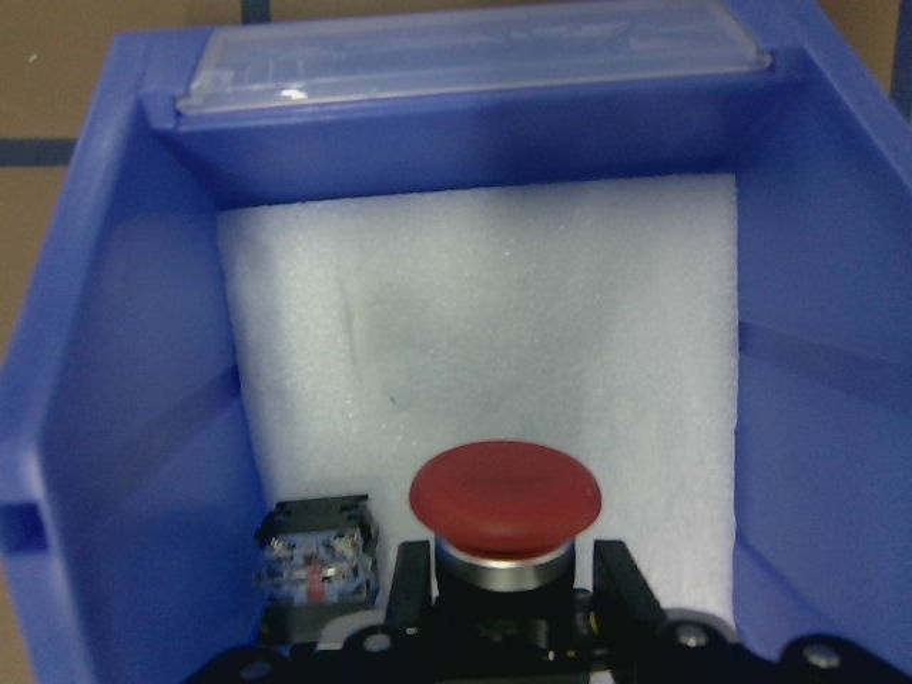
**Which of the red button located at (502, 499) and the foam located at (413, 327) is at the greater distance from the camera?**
foam

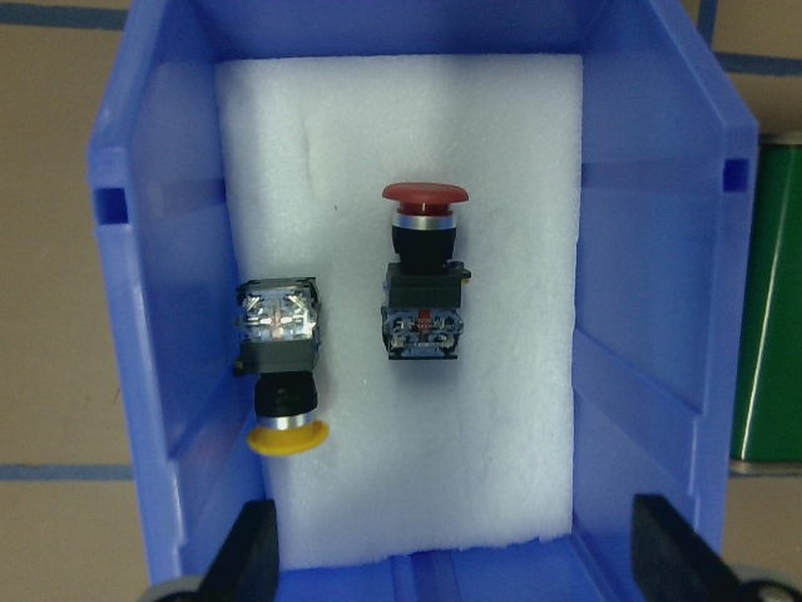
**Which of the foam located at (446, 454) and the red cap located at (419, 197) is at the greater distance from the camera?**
foam

